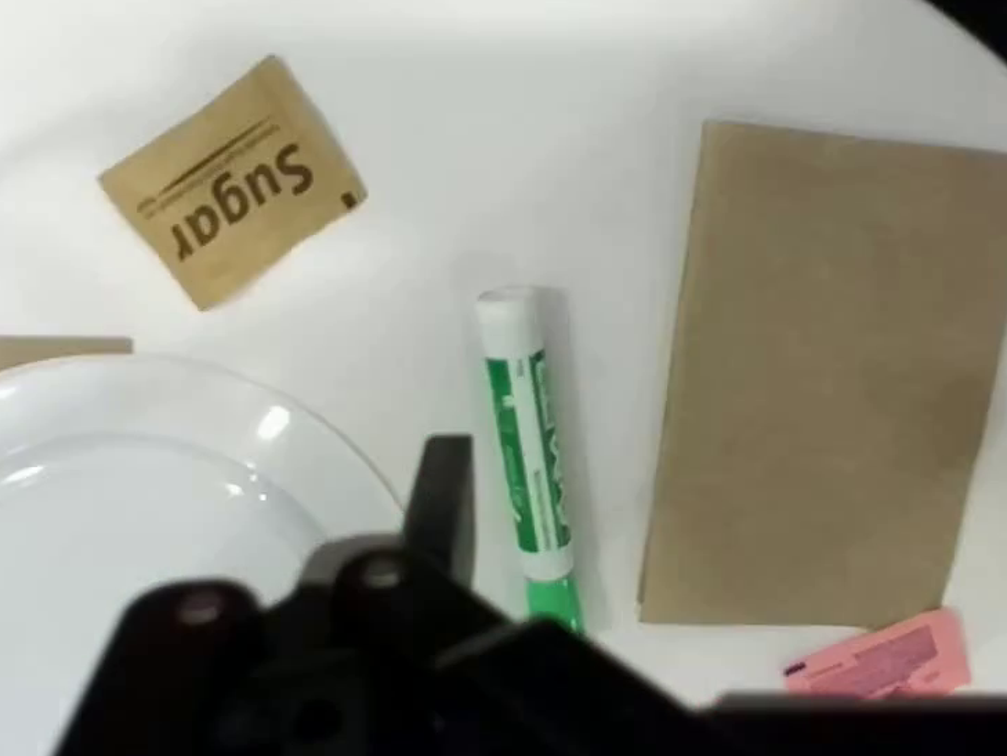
width of the brown paper napkin near 855,237 (inches) = 4.2
the brown paper napkin near 855,237 real-world length (inches) = 6.4
distance camera to the green marker (inches) = 12.0
the brown paper napkin near 855,237 distance to camera (inches) = 12.4
the white plate near 107,476 observed depth (inches) = 12.4
